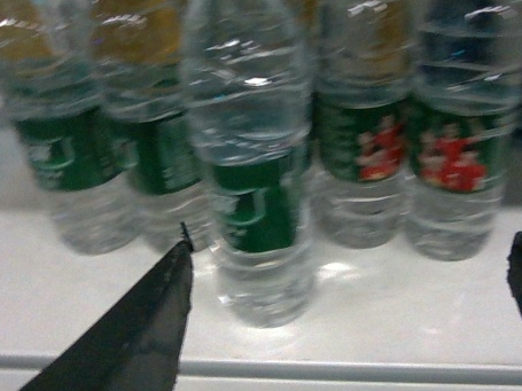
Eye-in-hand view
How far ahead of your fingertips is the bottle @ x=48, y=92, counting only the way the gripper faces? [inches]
6.7 in.
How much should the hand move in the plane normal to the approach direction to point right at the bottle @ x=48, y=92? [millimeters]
Left by 163 mm / down by 35 mm.
